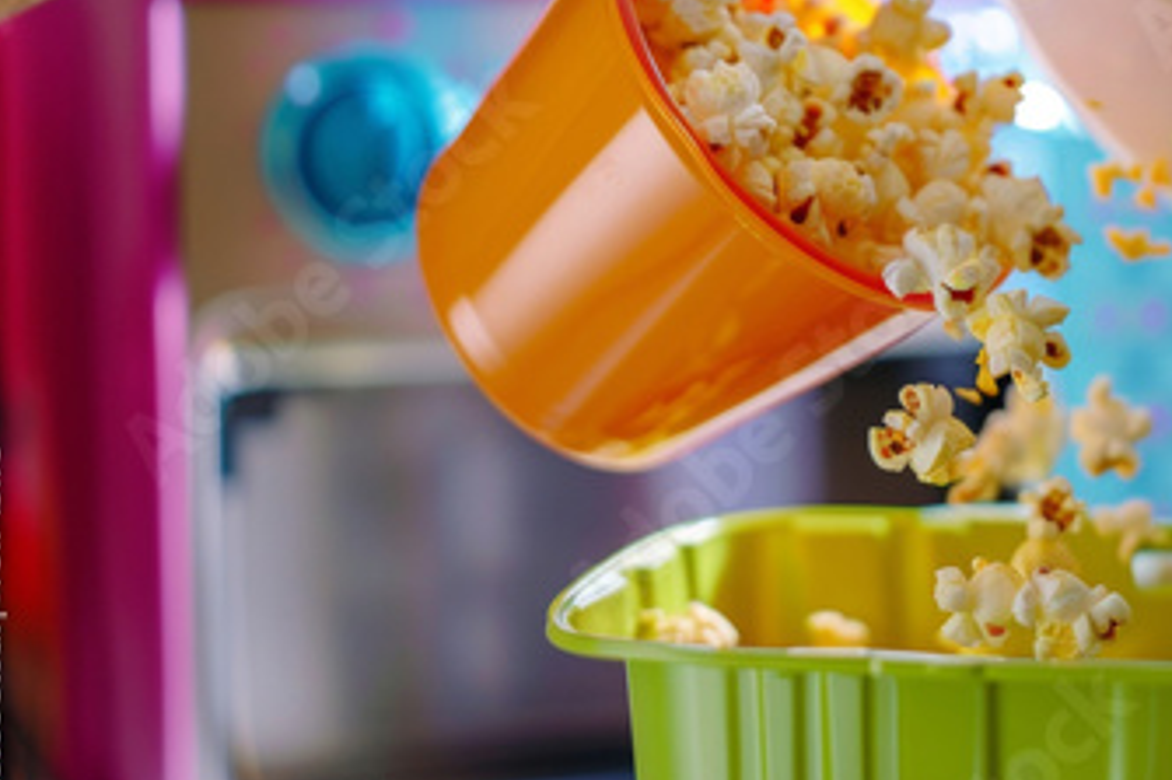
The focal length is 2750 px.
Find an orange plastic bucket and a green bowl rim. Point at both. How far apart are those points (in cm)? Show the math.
Orange plastic bucket: at (627, 243), depth ≈ 65.8 cm
Green bowl rim: at (984, 666), depth ≈ 61.4 cm
Offset across the image ≈ 12.7 cm
Depth offset = 65.8 − 61.4 = 4.4 cm
Straight-line distance = √(offset across the image² + depth offset²) = √(12.7² + 4.4²) = 13.4 cm
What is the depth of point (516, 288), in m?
0.690
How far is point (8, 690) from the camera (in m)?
0.850
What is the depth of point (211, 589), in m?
0.844
